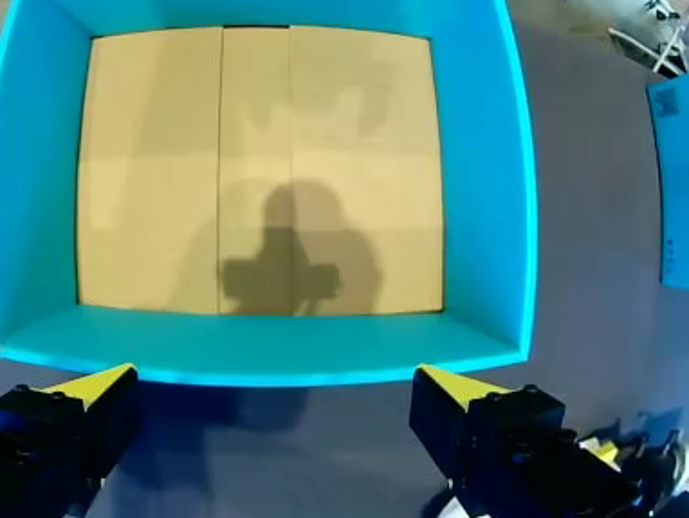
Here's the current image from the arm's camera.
The depth of the point at (367, 215) is 34.9 centimetres.
The image puts the point at (570, 237) at a depth of 39.8 centimetres.
In this image, the depth of the point at (172, 435) is roughly 33.7 centimetres.
The straight-line distance between the point at (367, 215) and the point at (163, 277) is 19.6 centimetres.
